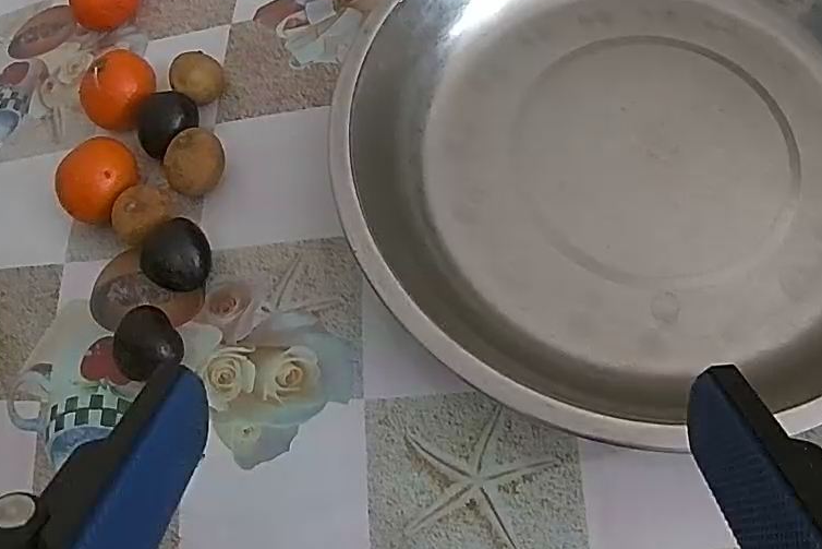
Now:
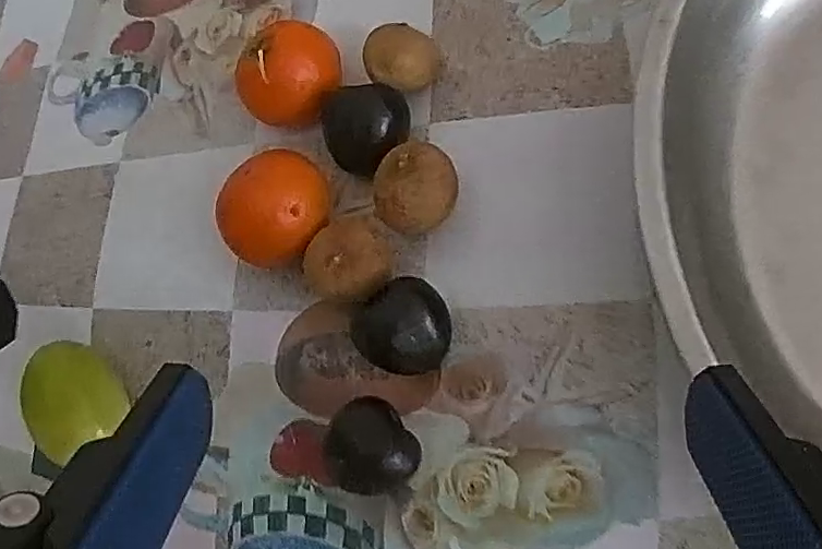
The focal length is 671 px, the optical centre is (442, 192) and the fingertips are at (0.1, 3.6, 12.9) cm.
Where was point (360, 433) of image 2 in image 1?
[137, 326]
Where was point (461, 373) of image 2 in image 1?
[219, 296]
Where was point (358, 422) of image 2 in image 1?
[136, 323]
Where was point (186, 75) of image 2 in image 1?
[49, 100]
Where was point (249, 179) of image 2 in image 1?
[77, 156]
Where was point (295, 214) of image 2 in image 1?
[108, 177]
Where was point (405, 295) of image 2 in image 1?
[176, 229]
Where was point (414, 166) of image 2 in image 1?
[191, 142]
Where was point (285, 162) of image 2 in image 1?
[105, 144]
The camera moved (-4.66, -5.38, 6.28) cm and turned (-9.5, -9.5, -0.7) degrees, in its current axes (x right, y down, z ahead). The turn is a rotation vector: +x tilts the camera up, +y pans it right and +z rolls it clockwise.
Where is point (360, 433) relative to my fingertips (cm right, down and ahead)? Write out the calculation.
Match in image 1: (137, 326)
Lens distortion: noticeable, but triangulation still works here
With the camera's turn undone = (137, 326) rotated by (9.5, 9.5, 0.7) degrees = (266, 206)
Shift in y = 206 - 433 = -227 px
Pixels from centre = 206 - 192 = 14 px
Depth = (focal length × move down - pixels from centre × move ahead) / shift = (671 × (-5.38) - 14 × 6.28) / (-227) = (-3609.98 - 87.92) / (-227) = -3697.9 / (-227) = 16.3 cm
Right of the camera ≈ -2.1 cm
Down from the camera ≈ 6.2 cm
From the fingertips = (right, down, depth) - fingertips = (-2.1, 6.2, 16.3) - (0.1, 3.6, 12.9) = (-2.2, 2.6, 3.4) cm
Between the fingers? no
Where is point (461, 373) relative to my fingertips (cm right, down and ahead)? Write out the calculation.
Match in image 1: (219, 296)
Lens distortion: small
With the camera's turn undone = (219, 296) rotated by (9.5, 9.5, 0.7) degrees = (339, 180)
Shift in y = 180 - 373 = -193 px
Pixels from centre = 180 - 192 = -12 px
Depth = (focal length × move down - pixels from centre × move ahead) / shift = (671 × (-5.38) - (-12) × 6.28) / (-193) = (-3609.98 - (-75.36)) / (-193) = -3534.62 / (-193) = 18.3 cm
Right of the camera ≈ 0.5 cm
Down from the camera ≈ 5.1 cm
From the fingertips = (right, down, depth) - fingertips = (0.5, 5.1, 18.3) - (0.1, 3.6, 12.9) = (0.4, 1.5, 5.4) cm
Between the fingers? no
